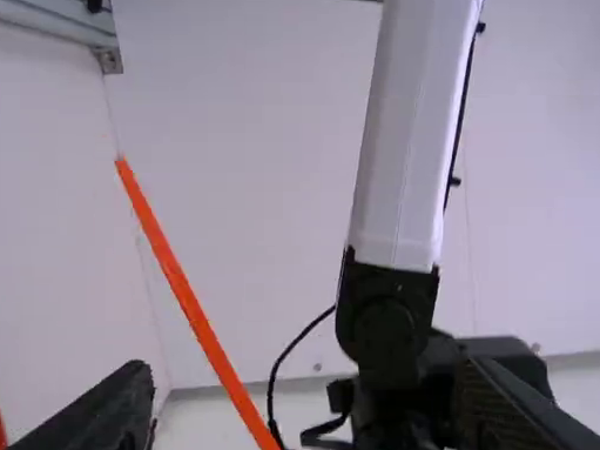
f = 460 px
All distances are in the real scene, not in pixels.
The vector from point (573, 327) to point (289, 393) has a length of 548 mm.
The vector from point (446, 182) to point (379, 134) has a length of 48 mm.
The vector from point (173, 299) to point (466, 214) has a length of 562 mm.
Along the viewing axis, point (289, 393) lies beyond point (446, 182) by 646 mm.
